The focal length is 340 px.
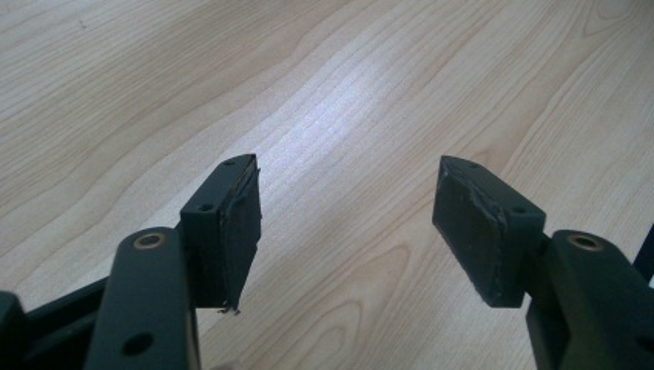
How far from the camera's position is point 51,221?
0.149 meters

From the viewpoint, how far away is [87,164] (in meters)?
0.159

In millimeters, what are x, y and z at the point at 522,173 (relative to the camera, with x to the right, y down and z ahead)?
(114, -7, 194)

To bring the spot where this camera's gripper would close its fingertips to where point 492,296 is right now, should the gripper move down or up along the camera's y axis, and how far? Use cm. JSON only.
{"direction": "down", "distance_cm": 3.2}

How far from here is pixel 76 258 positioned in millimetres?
145

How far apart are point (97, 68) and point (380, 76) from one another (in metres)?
0.157

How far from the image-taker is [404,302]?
0.159 metres

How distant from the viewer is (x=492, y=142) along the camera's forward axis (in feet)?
0.651

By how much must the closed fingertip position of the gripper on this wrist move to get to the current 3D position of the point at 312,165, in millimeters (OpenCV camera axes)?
(-12, -6, 69)

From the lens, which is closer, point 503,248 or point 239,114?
point 503,248

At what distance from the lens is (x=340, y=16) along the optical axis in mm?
214

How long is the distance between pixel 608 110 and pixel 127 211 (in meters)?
0.295

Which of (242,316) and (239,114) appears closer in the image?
(242,316)

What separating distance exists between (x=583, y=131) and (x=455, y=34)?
0.103 m

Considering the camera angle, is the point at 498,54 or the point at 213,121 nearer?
the point at 213,121

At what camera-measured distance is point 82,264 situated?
145mm

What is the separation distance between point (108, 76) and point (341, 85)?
0.126 meters

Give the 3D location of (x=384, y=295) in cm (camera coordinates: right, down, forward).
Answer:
(2.7, 5.2, 15.9)

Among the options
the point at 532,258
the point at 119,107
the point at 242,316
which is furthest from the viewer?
the point at 119,107

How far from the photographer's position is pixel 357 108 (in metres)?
0.193

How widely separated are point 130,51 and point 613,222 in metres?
0.290

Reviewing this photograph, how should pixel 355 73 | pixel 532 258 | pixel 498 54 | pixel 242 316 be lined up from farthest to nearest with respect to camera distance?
pixel 498 54 > pixel 355 73 > pixel 242 316 > pixel 532 258

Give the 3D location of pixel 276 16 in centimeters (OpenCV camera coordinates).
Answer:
(-3.1, -10.5, 20.6)

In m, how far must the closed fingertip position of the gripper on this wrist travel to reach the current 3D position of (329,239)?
0.065

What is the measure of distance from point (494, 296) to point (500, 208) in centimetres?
2.2

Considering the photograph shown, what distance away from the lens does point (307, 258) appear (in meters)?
0.160

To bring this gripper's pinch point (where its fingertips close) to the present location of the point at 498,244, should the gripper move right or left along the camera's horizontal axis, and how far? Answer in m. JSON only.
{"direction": "right", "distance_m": 0.035}
